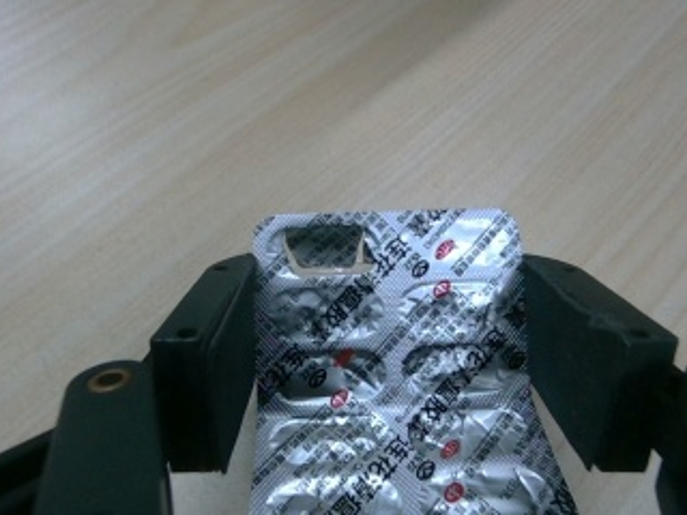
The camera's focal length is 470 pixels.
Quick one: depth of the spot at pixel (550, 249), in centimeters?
About 13.2cm
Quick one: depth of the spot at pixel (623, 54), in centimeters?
About 17.1cm
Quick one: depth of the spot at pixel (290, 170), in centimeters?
About 14.8cm
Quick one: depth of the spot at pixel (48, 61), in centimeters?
About 17.7cm
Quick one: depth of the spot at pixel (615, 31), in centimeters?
About 17.8cm
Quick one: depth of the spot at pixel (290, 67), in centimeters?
About 17.1cm
